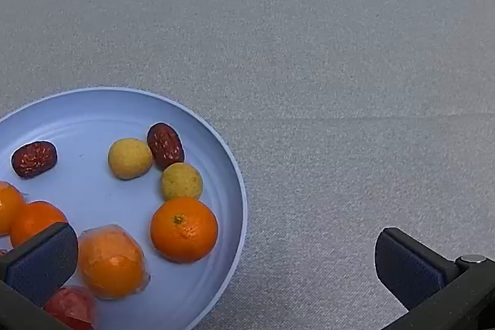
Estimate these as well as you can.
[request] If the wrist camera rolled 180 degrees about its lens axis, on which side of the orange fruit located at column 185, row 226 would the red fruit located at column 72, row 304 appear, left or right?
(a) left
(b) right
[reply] (b)
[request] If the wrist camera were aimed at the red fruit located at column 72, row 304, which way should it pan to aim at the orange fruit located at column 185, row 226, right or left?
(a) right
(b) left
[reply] (a)
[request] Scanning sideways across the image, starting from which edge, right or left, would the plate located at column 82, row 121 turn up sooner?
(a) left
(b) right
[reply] (a)
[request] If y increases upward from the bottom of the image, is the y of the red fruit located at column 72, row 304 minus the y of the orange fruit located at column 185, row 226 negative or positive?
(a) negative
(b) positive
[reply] (a)
